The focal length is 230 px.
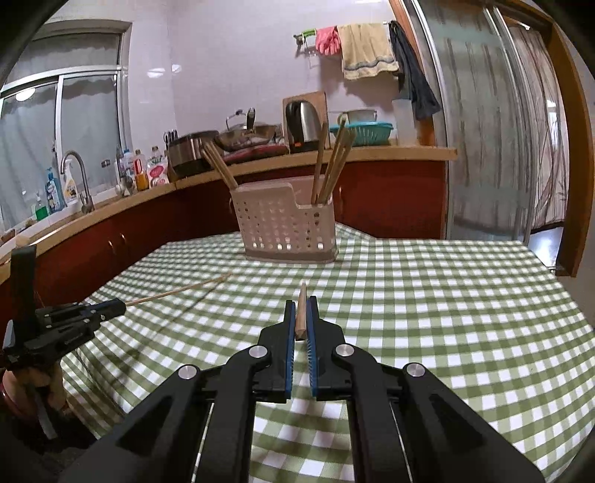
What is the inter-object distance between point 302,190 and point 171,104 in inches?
69.24

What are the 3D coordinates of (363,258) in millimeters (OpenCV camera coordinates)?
(114, 14, 397)

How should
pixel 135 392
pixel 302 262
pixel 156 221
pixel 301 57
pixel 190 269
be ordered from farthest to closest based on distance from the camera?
pixel 301 57
pixel 156 221
pixel 190 269
pixel 302 262
pixel 135 392

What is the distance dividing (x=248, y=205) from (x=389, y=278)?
271 mm

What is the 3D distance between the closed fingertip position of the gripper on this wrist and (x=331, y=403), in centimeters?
10.6

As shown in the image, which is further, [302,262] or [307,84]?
[307,84]

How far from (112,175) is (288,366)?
165.9cm

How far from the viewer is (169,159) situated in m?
1.066

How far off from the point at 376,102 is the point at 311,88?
1.235ft

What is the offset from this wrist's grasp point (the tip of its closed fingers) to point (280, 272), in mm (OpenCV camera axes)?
(-33, 2, 264)

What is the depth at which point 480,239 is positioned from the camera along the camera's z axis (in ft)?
4.070

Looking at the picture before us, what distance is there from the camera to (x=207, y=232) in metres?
0.992

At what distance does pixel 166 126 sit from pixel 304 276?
1.746 m

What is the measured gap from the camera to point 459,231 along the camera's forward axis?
4.246ft

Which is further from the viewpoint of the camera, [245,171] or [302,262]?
[245,171]

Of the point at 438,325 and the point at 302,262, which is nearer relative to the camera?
the point at 438,325

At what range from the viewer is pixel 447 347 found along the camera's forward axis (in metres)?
0.188

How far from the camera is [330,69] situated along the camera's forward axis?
3.147 ft

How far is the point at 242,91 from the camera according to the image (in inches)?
46.21

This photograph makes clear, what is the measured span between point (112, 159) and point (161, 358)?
1.518 metres

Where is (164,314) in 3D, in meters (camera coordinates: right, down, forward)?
(-0.217, 0.103, 0.314)

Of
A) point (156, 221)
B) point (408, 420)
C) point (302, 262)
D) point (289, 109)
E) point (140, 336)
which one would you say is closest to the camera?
point (408, 420)

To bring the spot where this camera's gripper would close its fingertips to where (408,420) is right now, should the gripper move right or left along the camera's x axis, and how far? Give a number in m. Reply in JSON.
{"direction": "right", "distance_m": 0.032}

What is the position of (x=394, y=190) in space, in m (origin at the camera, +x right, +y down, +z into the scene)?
(0.290, -0.184, 0.641)

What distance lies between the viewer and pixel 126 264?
0.716m

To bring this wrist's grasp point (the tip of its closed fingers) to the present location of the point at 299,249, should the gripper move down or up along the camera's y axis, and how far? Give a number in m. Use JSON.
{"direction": "up", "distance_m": 0.038}

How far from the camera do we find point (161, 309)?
327mm
